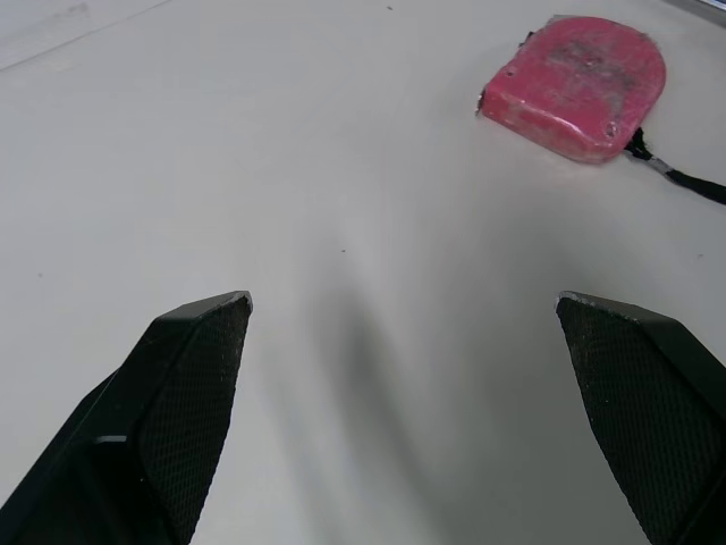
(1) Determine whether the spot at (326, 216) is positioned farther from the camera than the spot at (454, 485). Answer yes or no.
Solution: yes
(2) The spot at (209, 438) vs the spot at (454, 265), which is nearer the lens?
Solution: the spot at (209, 438)
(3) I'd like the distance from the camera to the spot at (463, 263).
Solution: 0.166 m
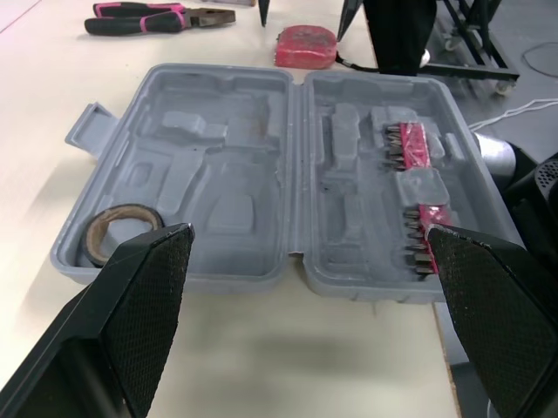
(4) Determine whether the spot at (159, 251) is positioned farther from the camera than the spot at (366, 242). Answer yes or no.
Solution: no
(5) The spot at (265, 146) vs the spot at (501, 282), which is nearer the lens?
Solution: the spot at (501, 282)
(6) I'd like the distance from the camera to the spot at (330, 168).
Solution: 0.233 m
